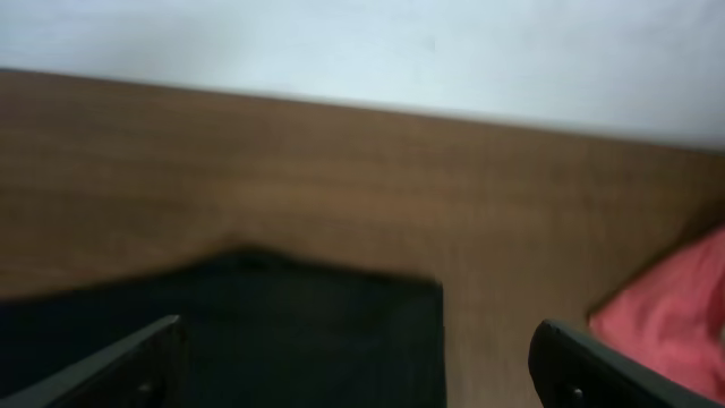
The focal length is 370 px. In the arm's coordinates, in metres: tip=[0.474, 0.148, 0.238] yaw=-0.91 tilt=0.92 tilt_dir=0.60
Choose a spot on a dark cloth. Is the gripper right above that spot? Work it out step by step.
Dark cloth: at (315, 334)
Where the gripper would land: (336, 379)
Error right in the picture: about -0.020 m
Error up in the picture: about 0.036 m
Picture right, in the arm's axes = (cos(yaw), sin(yaw)) = (cos(-0.91), sin(-0.91)) = (0.614, -0.790)
Picture up, in the arm's axes = (-sin(yaw), cos(yaw)) = (0.790, 0.614)
Move = error right * picture right + error up * picture up = -0.020 * (0.614, -0.790) + 0.036 * (0.790, 0.614) = (0.016, 0.038) m
New position = tip + move = (0.474, 0.148) + (0.016, 0.038) = (0.490, 0.186) m
Distance to move = sqrt(0.016^2 + 0.038^2) = 0.041 m
Lined up (within 0.02 m)? 0.041 >= 0.02, so no
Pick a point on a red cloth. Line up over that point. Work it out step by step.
Red cloth: at (660, 323)
Where the gripper would land: (336, 379)
Error right in the picture: about 0.303 m
Error up in the picture: about 0.051 m
Picture right, in the arm's axes = (cos(yaw), sin(yaw)) = (cos(-0.91), sin(-0.91)) = (0.614, -0.790)
Picture up, in the arm's axes = (-sin(yaw), cos(yaw)) = (0.790, 0.614)
Move = error right * picture right + error up * picture up = 0.303 * (0.614, -0.790) + 0.051 * (0.790, 0.614) = (0.226, -0.208) m
New position = tip + move = (0.474, 0.148) + (0.226, -0.208) = (0.700, -0.060) m
Distance to move = sqrt(0.226^2 + (-0.208)^2) = 0.307 m
Lined up before the move (within 0.02 m)? 0.307 >= 0.02, so no
